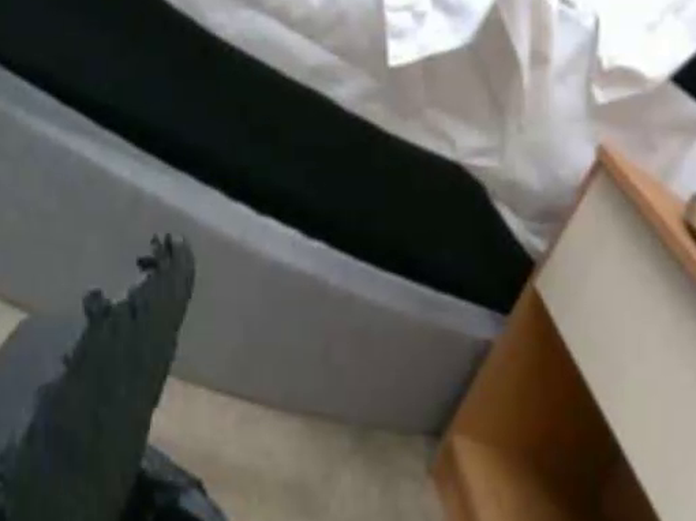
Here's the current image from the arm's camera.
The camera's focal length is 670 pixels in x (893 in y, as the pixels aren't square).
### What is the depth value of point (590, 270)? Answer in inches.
From the viewpoint of this photo, point (590, 270) is 29.8 inches away.

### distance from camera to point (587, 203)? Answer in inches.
Relative to the camera, point (587, 203) sits at a depth of 31.1 inches.

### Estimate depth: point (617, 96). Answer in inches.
Point (617, 96) is at a depth of 33.7 inches.

